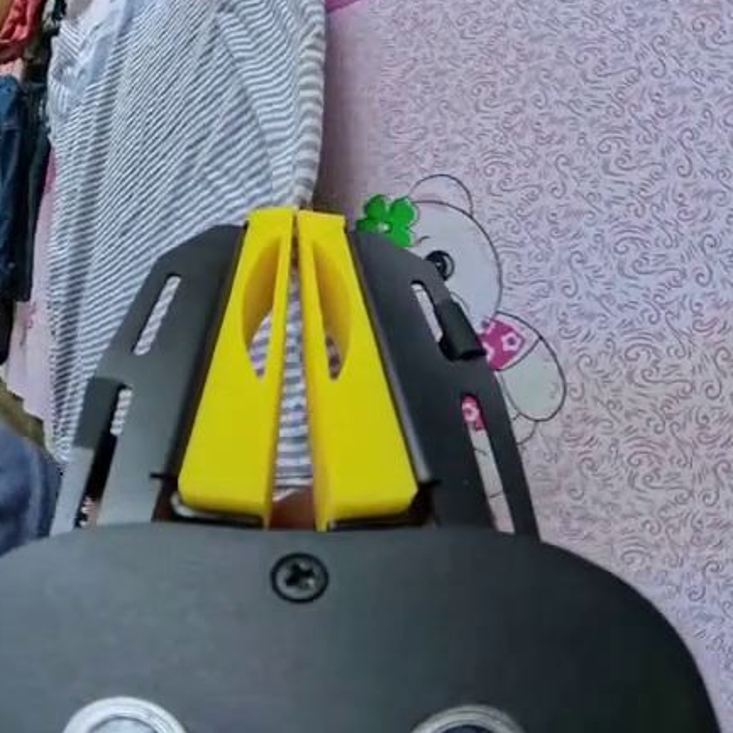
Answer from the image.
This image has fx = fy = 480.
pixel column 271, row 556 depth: 5.6 cm
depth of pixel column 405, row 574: 5.7 cm
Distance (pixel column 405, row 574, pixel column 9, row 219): 86.3 cm
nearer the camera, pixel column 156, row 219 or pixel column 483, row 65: Pixel column 483, row 65
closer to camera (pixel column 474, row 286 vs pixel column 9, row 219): Pixel column 474, row 286
